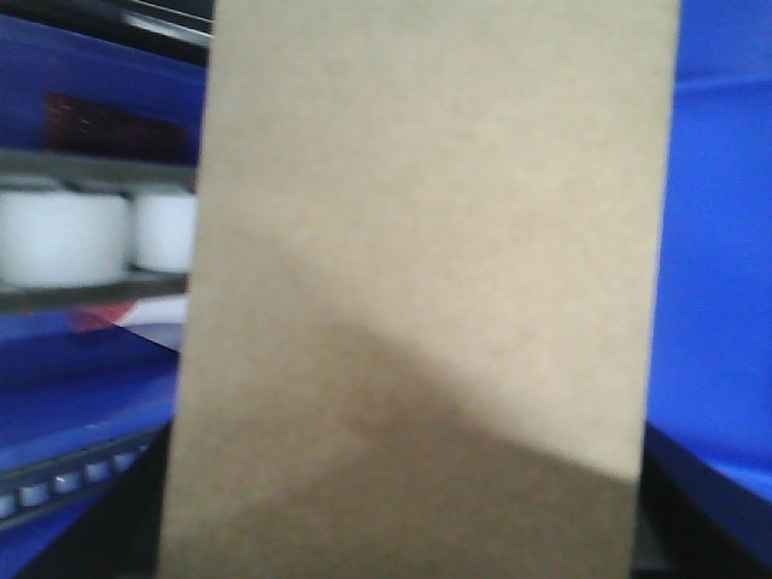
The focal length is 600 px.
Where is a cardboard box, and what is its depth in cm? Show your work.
Position in the image: (422, 267)
Endpoints: (193, 270), (651, 309)
Apparent size = √((651 - 193)² + (309 - 270)²) = 460 px
Actual size ≈ 5.9 cm
Distance = focal length × actual size / apparent size = 600 × 5.9 / 460 = 7.7 cm
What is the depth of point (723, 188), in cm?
21.9
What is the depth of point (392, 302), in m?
0.076
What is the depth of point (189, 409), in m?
0.078
